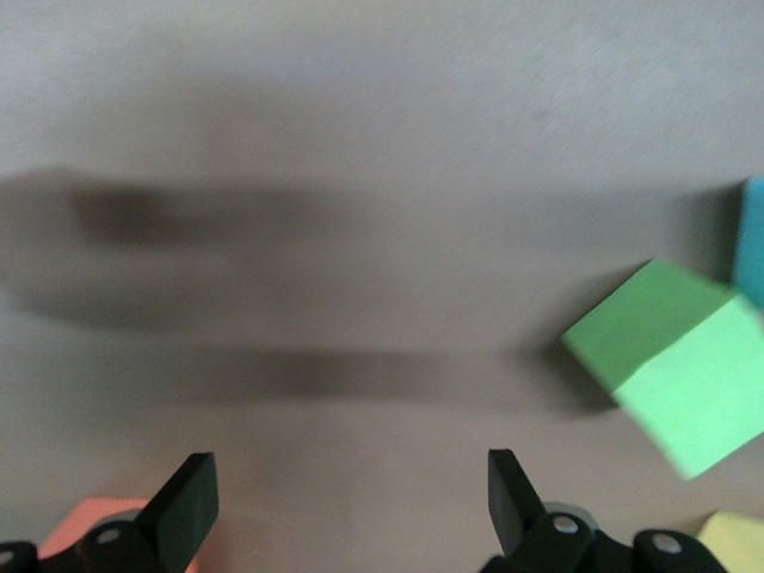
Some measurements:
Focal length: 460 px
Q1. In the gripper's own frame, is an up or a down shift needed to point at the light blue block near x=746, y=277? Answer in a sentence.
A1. In the gripper frame, the vertical direction toward the light blue block near x=746, y=277 is up.

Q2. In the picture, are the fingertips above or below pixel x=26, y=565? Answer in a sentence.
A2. In the picture, the fingertips are above pixel x=26, y=565.

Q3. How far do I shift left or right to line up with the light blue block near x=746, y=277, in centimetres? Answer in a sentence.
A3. The lateral offset of the light blue block near x=746, y=277 from the gripper fingertips is 19.0 centimetres to the right.

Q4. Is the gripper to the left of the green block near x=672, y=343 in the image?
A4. Yep

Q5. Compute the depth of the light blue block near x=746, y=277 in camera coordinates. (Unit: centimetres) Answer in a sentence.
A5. From where the picture was taken, the light blue block near x=746, y=277 is about 22.6 centimetres away.

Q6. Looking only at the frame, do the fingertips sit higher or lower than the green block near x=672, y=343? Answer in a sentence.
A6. In the frame, the fingertips appear lower than the green block near x=672, y=343.

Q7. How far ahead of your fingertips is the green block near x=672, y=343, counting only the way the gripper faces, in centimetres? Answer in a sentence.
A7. Ignoring sideways offset, the green block near x=672, y=343 is ahead of the fingertips along the tool axis by 2.3 centimetres.

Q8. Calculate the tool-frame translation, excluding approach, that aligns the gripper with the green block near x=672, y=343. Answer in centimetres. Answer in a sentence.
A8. Aligning the claw with the green block near x=672, y=343 in the end effector's frame takes 12.7 centimetres to the right and 3.5 centimetres up.

